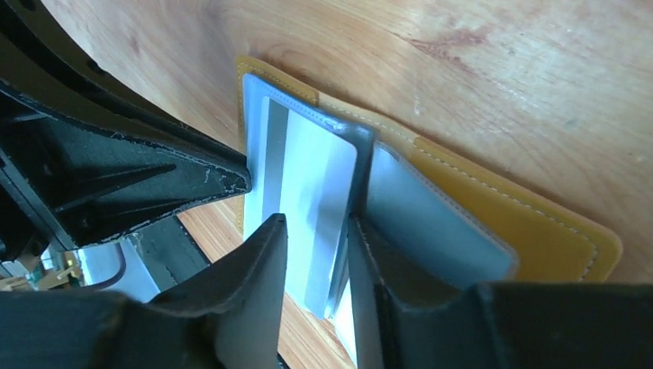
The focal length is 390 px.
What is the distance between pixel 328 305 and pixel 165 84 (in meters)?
0.189

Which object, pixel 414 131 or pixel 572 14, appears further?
pixel 414 131

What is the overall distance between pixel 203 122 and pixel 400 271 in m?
0.182

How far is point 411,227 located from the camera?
0.123 meters

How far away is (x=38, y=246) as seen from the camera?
15.6 centimetres

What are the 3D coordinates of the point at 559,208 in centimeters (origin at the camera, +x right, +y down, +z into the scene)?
(5.8, 0.6, 9.6)

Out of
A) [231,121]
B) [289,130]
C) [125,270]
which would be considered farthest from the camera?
[125,270]

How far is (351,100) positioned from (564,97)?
0.225ft

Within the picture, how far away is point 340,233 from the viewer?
0.149 metres

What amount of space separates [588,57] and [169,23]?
225 mm

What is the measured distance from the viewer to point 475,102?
0.351 ft

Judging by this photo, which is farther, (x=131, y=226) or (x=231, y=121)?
(x=231, y=121)

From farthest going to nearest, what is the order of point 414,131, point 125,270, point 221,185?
point 125,270 → point 221,185 → point 414,131

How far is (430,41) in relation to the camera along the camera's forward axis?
4.40 inches

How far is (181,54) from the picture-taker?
23.3 cm

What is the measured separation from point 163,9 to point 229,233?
146 mm

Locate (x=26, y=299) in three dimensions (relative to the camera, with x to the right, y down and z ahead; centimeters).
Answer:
(-2.7, 1.0, 3.4)

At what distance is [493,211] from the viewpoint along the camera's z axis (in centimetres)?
10.7

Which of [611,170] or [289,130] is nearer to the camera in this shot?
[611,170]

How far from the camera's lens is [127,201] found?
17.1 cm

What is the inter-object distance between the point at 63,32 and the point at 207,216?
0.142 meters

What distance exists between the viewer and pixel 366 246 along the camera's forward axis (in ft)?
0.349

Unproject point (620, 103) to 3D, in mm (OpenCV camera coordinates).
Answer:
(63, -17, 83)
